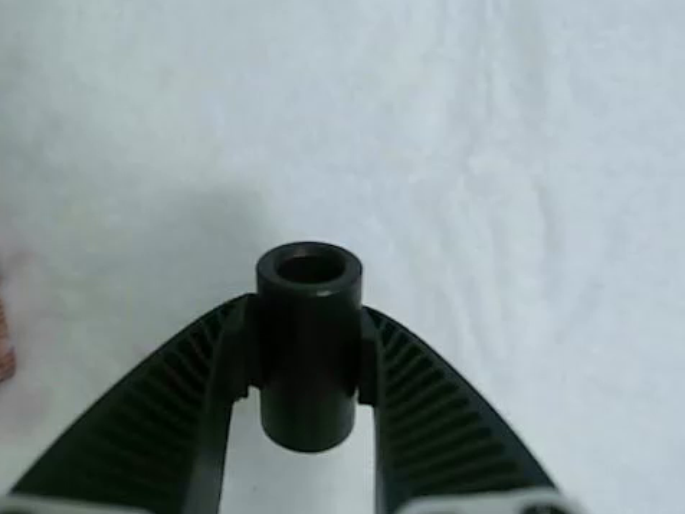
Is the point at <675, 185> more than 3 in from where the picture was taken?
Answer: yes
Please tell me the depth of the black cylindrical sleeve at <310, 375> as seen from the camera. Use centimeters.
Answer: 12.4
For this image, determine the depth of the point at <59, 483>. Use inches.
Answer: 3.3
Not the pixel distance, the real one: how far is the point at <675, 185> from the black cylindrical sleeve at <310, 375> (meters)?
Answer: 0.093
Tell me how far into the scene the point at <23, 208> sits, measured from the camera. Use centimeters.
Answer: 14.7
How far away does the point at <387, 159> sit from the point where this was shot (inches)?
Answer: 5.8
